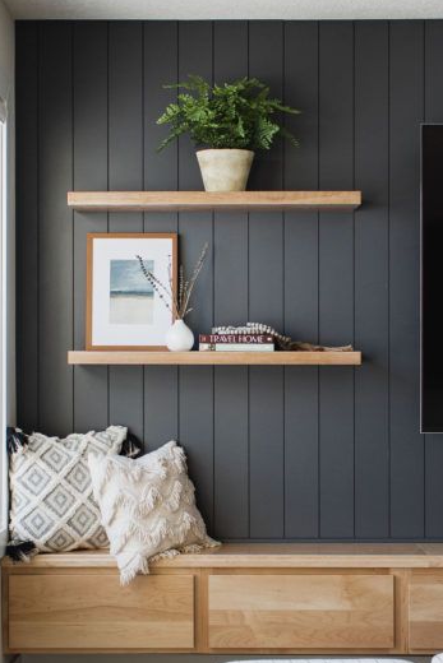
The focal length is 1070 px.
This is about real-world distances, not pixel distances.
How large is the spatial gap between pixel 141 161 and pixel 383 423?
54.9 inches

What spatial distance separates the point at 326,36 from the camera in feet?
13.8

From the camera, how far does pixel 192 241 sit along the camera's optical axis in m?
4.17

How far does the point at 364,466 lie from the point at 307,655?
753mm

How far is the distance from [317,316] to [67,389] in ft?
3.33

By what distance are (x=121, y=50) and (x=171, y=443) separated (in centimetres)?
154

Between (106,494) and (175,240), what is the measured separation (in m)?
1.01

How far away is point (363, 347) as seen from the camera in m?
4.16

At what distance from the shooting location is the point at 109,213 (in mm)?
4179

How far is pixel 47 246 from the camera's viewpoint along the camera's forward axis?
13.7 ft

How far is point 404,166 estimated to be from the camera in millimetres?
4185

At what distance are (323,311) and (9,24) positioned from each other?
1622 millimetres

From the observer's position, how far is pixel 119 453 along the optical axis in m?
4.09

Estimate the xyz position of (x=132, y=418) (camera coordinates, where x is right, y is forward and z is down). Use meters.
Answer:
(-0.35, 4.16, 0.34)

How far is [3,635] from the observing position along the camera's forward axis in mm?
3846

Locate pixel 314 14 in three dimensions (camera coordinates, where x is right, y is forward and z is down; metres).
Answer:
(0.36, 4.11, -1.22)

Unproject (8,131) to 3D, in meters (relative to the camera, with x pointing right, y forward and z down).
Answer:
(-0.79, 3.97, -0.74)

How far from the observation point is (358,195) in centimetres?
393
